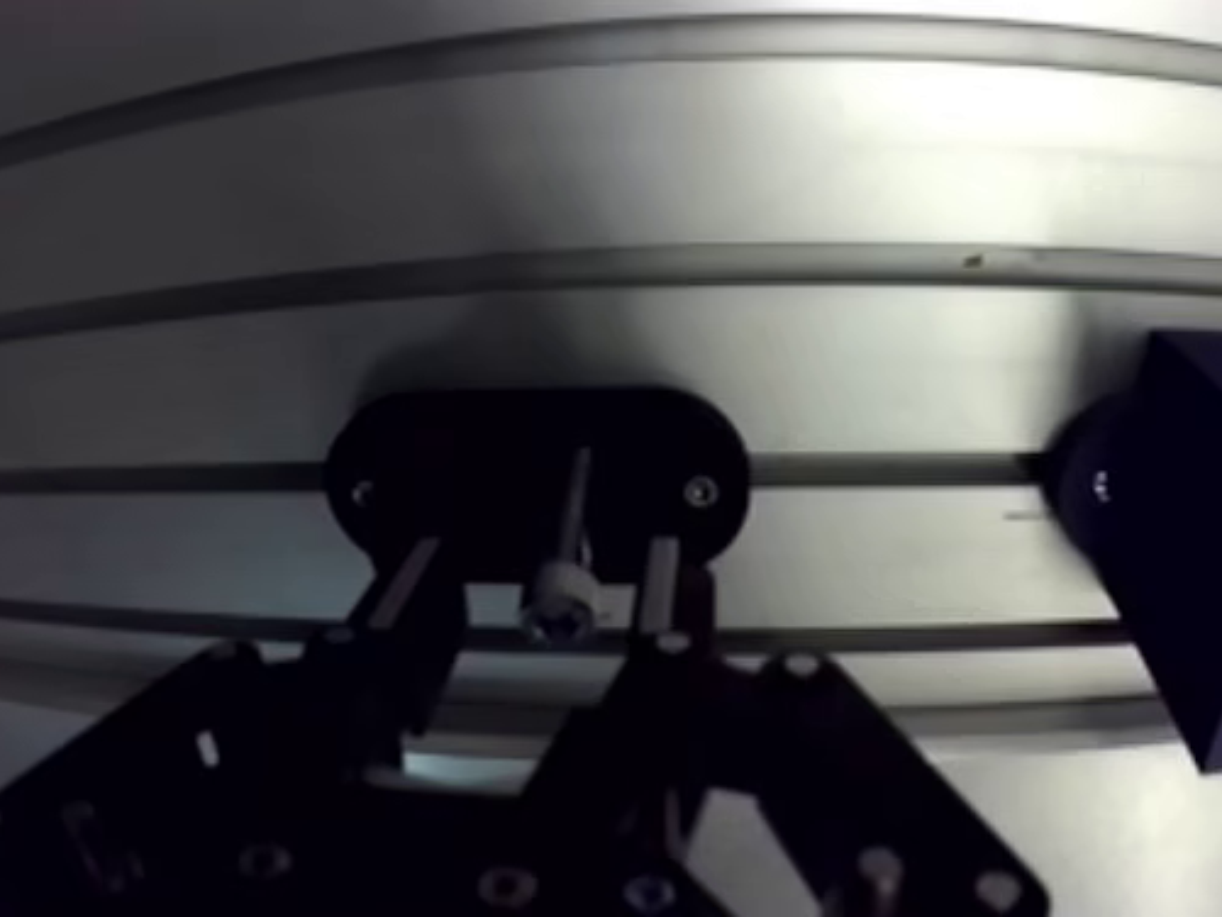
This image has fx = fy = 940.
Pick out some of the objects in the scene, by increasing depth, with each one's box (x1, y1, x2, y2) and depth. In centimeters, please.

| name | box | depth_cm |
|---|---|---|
| metal bolt | [237, 844, 293, 880] | 8.1 |
| metal bolt | [522, 595, 598, 646] | 17.7 |
| black oval plate | [324, 388, 749, 583] | 21.0 |

